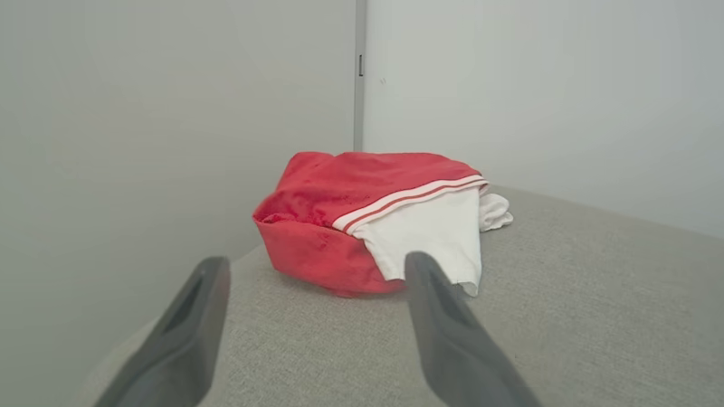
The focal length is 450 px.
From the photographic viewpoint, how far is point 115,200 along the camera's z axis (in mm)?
479

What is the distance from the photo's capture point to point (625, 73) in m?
0.625

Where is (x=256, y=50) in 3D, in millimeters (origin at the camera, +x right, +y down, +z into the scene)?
(-144, -208, 611)

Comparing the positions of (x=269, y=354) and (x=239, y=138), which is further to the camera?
(x=239, y=138)

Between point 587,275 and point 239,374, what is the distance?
0.288 meters

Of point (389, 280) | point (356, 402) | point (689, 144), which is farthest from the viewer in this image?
point (689, 144)

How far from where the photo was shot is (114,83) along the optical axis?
453 millimetres

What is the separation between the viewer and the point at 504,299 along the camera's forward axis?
0.340m

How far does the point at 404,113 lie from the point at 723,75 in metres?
0.458

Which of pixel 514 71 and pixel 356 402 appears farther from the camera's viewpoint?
pixel 514 71

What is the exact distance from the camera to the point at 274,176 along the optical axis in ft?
2.298

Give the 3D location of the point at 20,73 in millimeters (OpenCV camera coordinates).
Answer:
(-302, -116, 377)

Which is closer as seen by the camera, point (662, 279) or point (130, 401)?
point (130, 401)

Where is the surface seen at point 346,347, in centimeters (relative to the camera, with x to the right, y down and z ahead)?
(-1.1, 10.0, 29.9)

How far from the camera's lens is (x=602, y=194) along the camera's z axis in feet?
2.252

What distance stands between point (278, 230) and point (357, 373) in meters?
0.125

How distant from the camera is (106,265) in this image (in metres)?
0.485

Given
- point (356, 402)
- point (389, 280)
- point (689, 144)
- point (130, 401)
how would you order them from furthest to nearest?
point (689, 144) > point (389, 280) > point (356, 402) > point (130, 401)

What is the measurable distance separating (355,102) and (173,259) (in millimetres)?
447

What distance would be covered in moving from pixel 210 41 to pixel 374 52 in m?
0.355

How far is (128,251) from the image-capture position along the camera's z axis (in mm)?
506

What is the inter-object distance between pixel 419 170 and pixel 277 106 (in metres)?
0.310

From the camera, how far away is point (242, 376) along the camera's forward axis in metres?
0.278
